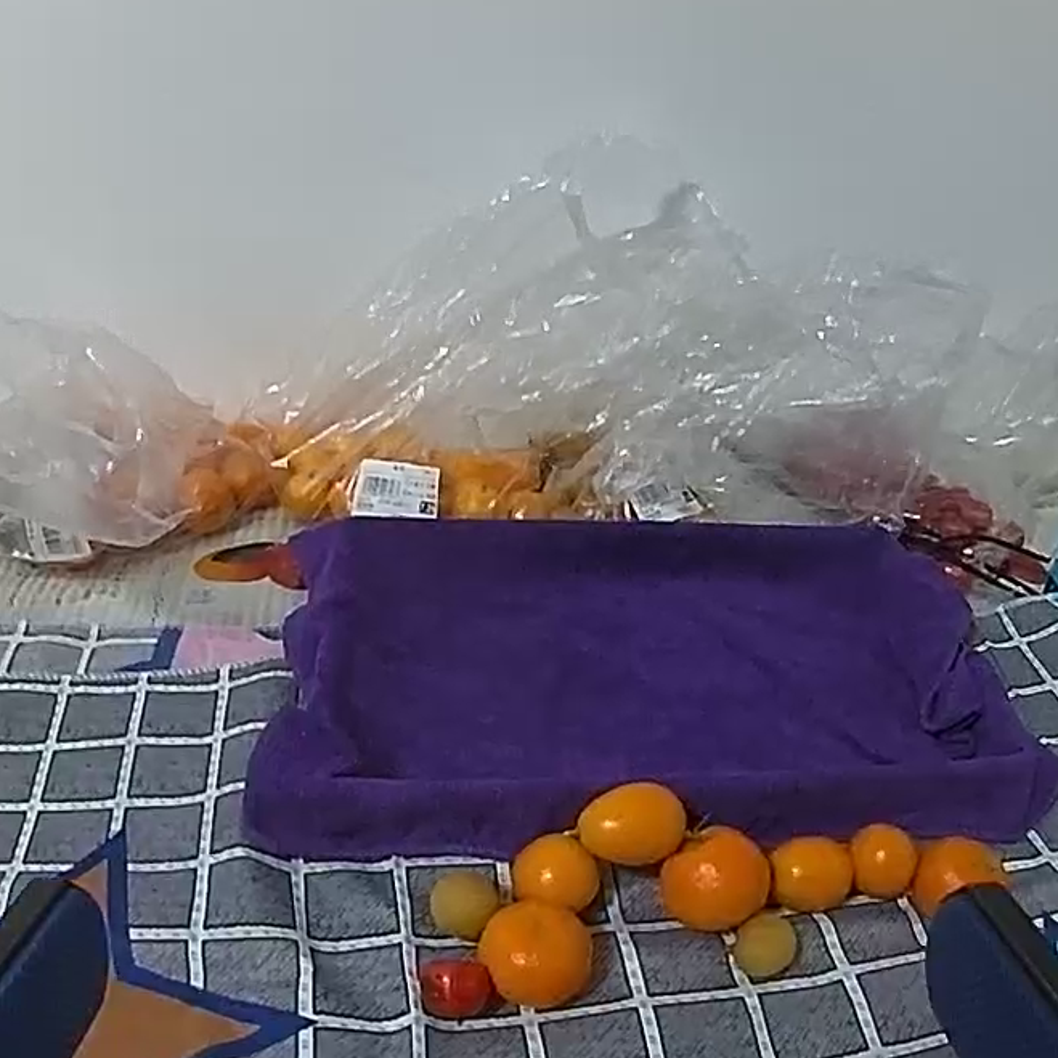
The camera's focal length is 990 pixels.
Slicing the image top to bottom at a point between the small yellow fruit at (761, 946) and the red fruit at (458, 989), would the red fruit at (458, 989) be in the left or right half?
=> left
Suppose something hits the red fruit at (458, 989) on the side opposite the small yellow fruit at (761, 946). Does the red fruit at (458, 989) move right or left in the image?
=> right
